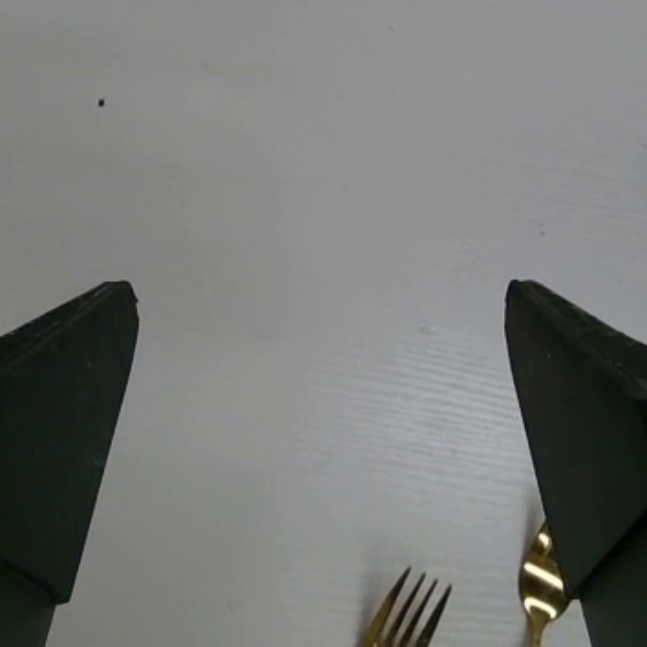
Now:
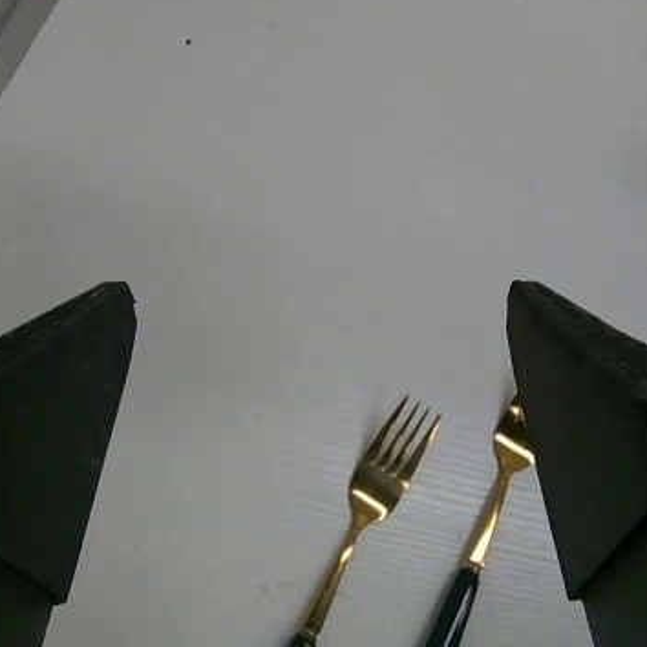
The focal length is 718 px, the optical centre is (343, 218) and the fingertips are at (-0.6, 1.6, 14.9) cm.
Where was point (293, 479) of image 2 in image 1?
out of view
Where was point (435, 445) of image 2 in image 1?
[454, 602]
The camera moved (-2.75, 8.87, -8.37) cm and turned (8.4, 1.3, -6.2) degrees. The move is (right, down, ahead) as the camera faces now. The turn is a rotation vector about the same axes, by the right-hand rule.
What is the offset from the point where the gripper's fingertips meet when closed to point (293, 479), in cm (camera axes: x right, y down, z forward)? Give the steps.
Same point in image 1: out of view, so can't triangulate
Depth by eye ≈ 31.9 cm
Right of the camera = (x - centre x) × depth / focal length = (293 - 343) × 31.9 / 718 = -2.2 cm
Down from the camera = (y - centre y) × depth / focal length = (479 - 218) × 31.9 / 718 = 11.6 cm
From the fingertips = (right, down, depth) - fingertips = (-2.2, 11.6, 31.9) - (-0.6, 1.6, 14.9) = (-1.6, 10.0, 17.0) cm
If I closed now, would that point be between the fingertips? no
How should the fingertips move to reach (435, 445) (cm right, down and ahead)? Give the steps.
Same point in image 1: (454, 602)
Lens distortion: small
Corrected for the turn = (454, 602) rotated by (-8.4, -1.3, 6.2) degrees = (395, 759)
Disparity in y = 759 - 445 = 314 px
Pixels from centre = 759 - 218 = 541 px
Depth = (focal length × move down - pixels from centre × move ahead) / disparity = (718 × 8.87 - 541 × (-8.37)) / 314 = (6368.66 - (-4528.17)) / 314 = 10896.83 / 314 = 34.7 cm
Right of the camera = (x - centre x) × depth / focal length = (435 - 343) × 34.7 / 718 = 4.4 cm
Down from the camera = (y - centre y) × depth / focal length = (445 - 218) × 34.7 / 718 = 11.0 cm
From the fingertips = (right, down, depth) - fingertips = (4.4, 11.0, 34.7) - (-0.6, 1.6, 14.9) = (5.0, 9.4, 19.8) cm
If I closed now, would that point be between the fingertips? no
